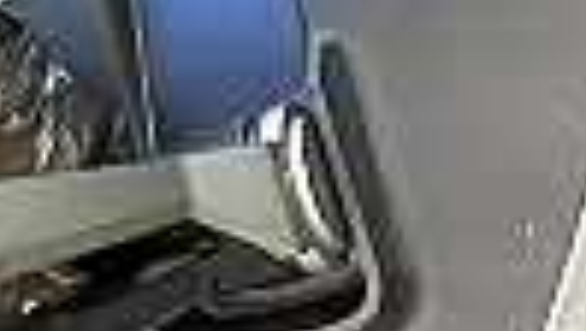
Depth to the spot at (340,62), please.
I'd say 40.7 centimeters.
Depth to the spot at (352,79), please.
I'd say 40.4 centimeters.
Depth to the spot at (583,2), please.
I'd say 35.8 centimeters.
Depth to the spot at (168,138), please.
I'd say 50.6 centimeters.
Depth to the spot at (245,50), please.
I'd say 47.9 centimeters.
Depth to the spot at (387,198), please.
I'd say 39.4 centimeters.
